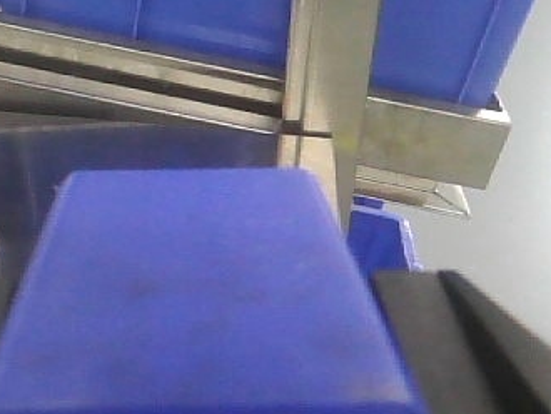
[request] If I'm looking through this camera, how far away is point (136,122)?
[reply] approximately 66.5 cm
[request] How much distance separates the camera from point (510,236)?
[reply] approximately 183.1 cm
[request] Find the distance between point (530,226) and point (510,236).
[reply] approximately 6.5 cm
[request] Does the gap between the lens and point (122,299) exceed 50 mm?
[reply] yes
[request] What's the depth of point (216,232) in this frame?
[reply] approximately 10.5 cm
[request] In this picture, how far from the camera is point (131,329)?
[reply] approximately 8.8 cm
